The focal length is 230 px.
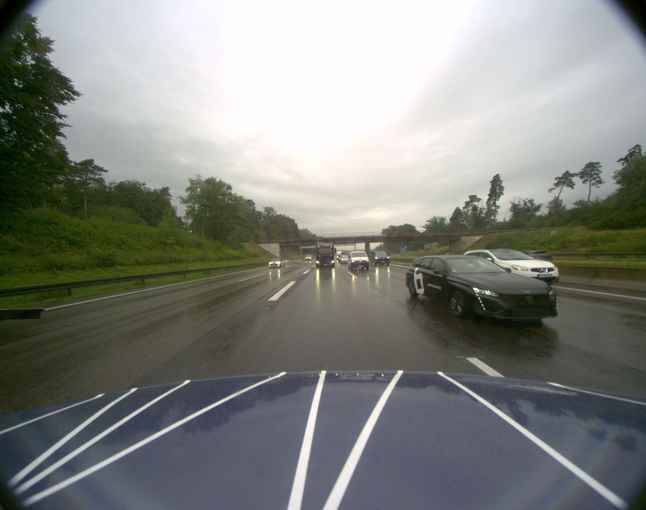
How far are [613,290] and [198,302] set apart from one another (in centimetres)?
1519

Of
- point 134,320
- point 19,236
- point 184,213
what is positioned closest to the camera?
point 134,320

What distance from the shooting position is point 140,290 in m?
12.8

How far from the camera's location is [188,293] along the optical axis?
37.1ft

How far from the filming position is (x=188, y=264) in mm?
22514

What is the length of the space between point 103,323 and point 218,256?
2503cm

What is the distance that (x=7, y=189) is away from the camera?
12352mm

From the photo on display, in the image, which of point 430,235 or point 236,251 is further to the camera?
point 430,235

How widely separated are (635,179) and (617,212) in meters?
5.97

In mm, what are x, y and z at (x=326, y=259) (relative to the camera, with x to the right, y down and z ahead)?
(348, 265, 30007)

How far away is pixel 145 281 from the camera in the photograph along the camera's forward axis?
15.1 m

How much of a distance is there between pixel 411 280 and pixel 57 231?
23670 millimetres

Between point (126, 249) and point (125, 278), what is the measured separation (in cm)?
548

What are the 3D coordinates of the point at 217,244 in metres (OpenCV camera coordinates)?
(-16.93, -2.07, 36.12)

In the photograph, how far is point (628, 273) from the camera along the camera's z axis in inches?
308

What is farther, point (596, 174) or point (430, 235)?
point (596, 174)

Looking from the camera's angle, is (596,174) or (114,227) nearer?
(114,227)

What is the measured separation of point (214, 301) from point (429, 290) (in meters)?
7.72

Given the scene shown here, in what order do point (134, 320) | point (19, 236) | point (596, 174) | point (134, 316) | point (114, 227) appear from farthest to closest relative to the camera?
point (596, 174) → point (114, 227) → point (19, 236) → point (134, 316) → point (134, 320)

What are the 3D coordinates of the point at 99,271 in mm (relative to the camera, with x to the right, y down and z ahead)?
(-13661, 858, 13777)

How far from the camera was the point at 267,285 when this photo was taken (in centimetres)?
1324

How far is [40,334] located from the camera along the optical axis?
5.40m

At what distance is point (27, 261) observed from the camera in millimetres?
11642
